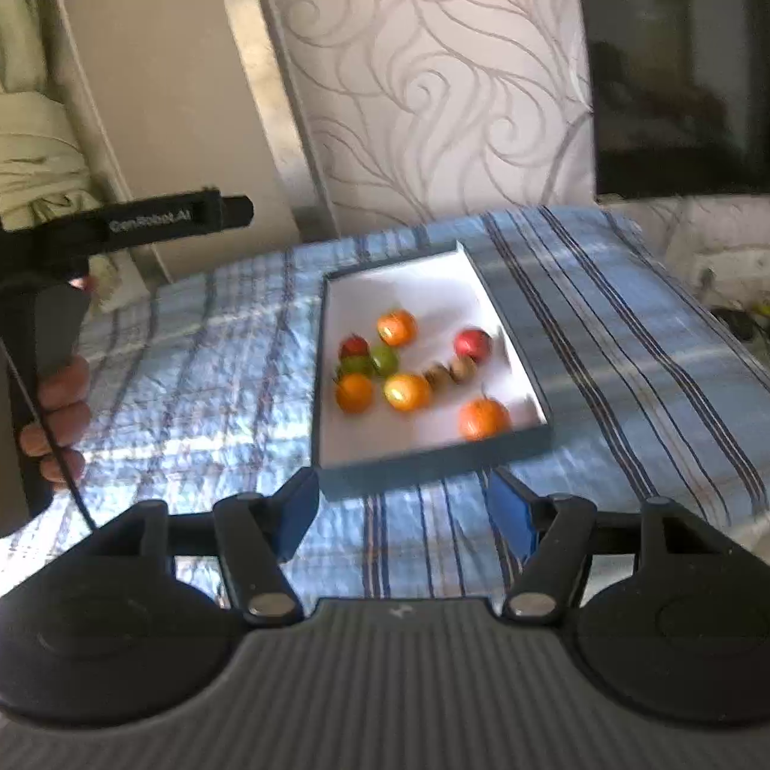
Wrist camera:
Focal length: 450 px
estimated width of the orange seen at x=354, y=390 (m) = 0.033
distant one of the green fruit seen at x=384, y=358, the blue plaid cloth seen at x=202, y=390 = blue plaid cloth
true distance the blue plaid cloth seen at x=202, y=390 to the green fruit seen at x=384, y=358 (m) = 0.224
